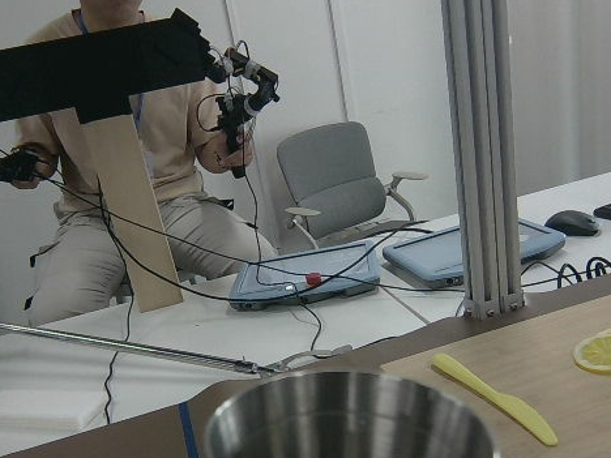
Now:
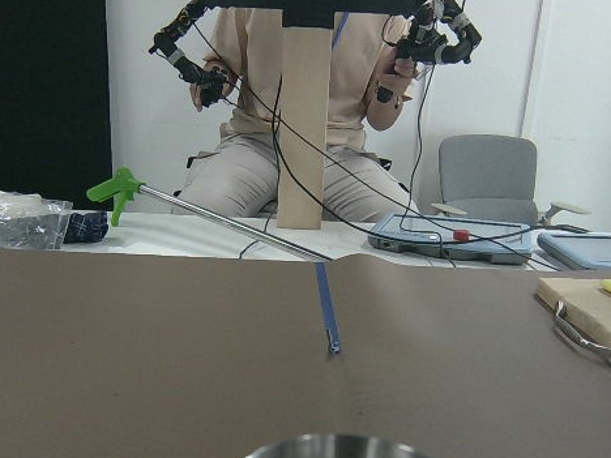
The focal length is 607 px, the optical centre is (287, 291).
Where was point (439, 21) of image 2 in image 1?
[232, 76]
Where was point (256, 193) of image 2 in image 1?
[112, 272]
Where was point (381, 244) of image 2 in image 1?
[244, 306]
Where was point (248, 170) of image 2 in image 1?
[95, 251]
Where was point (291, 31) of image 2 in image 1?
[91, 126]
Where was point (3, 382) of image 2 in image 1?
out of view
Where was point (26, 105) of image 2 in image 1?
out of view
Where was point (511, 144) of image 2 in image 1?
[341, 130]
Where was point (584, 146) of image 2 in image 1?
[405, 113]
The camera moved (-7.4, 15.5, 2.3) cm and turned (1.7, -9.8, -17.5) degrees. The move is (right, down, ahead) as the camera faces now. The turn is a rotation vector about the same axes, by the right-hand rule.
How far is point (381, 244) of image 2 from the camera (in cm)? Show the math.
In image 1: (244, 306)
Lens distortion: small
Without the rotation = (244, 306) rotated by (-1.7, 9.8, 17.5) degrees = (341, 326)
Disparity in y = 326 - 244 = 82 px
Pixels from centre = 326 - 291 = 35 px
Depth = (focal length * move down - pixels from centre * move ahead) / disparity = (607 * 15.5 - 35 * 2.3) / 82 = (9408.5 - 80.5) / 82 = 9328 / 82 = 113.8 cm
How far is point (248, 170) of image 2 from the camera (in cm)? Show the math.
In image 1: (95, 251)
Lens distortion: small
Without the rotation = (95, 251) rotated by (-1.7, 9.8, 17.5) degrees = (220, 232)
Disparity in y = 232 - 170 = 62 px
Pixels from centre = 232 - 291 = -59 px
Depth = (focal length * move down - pixels from centre * move ahead) / disparity = (607 * 15.5 - (-59) * 2.3) / 62 = (9408.5 - (-135.7)) / 62 = 9544.2 / 62 = 153.9 cm
